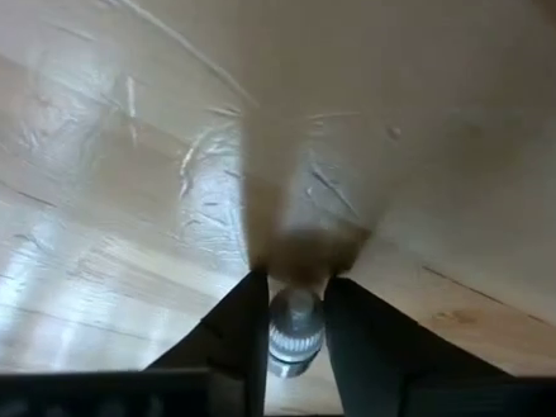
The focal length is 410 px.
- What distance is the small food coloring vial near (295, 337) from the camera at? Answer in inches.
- 3.7 in
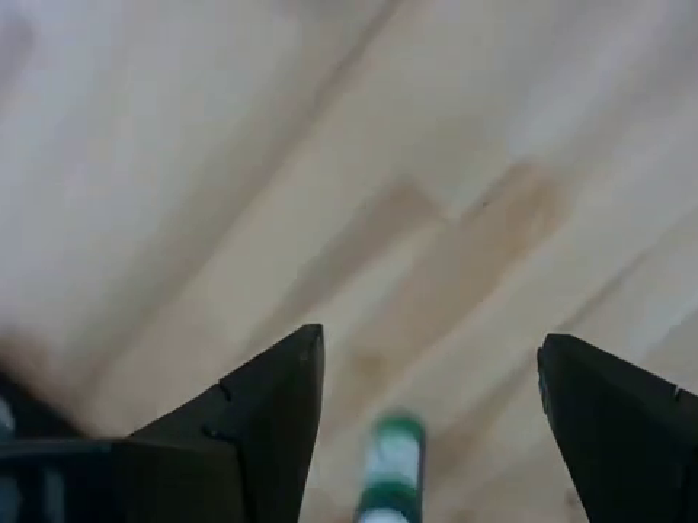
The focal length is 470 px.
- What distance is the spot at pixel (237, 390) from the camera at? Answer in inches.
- 2.9 in
